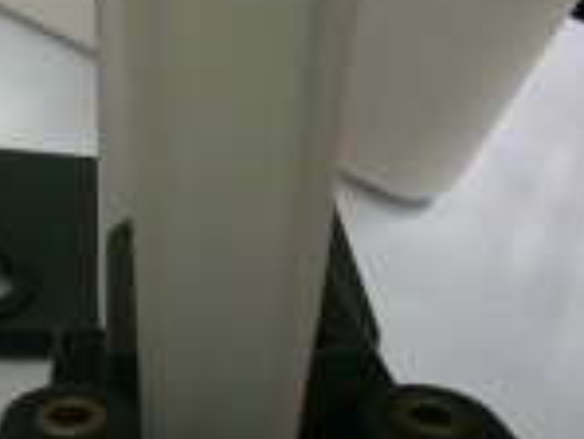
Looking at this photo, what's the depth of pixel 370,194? 31.8 cm
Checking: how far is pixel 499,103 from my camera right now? 29.0 cm
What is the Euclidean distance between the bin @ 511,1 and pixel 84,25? 15.5 cm
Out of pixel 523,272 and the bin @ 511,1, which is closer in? the bin @ 511,1
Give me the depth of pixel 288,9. 5.2 cm
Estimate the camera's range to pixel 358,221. 30.5 cm
